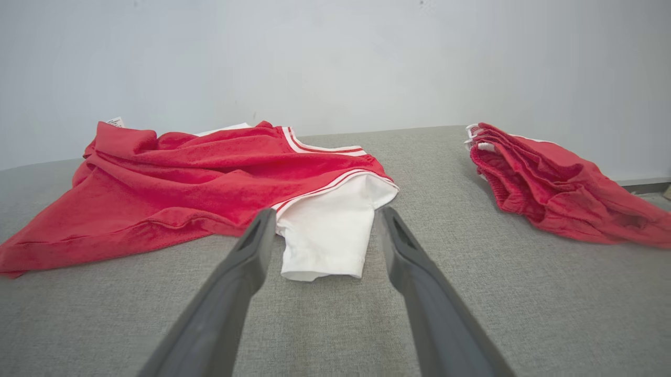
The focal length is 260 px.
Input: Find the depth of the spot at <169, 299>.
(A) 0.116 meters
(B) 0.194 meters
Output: B
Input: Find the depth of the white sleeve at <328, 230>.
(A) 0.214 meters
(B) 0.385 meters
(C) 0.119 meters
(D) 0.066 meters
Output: A
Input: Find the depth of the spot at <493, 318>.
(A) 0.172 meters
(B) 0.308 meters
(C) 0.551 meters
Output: A
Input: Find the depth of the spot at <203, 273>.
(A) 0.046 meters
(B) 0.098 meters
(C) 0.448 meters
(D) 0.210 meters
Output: D
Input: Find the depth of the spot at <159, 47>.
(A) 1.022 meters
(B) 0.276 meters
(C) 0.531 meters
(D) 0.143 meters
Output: C
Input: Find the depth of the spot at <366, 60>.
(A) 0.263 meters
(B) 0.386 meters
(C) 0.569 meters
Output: C
